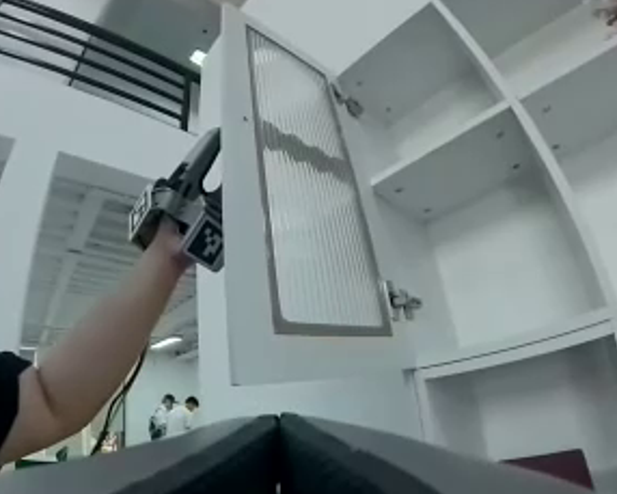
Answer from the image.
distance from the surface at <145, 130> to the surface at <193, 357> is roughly 532 cm
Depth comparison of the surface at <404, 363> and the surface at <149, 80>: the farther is the surface at <149, 80>.
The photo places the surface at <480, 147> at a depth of 51 cm.
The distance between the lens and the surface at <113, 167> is 147 cm.
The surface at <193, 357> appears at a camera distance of 598 cm.
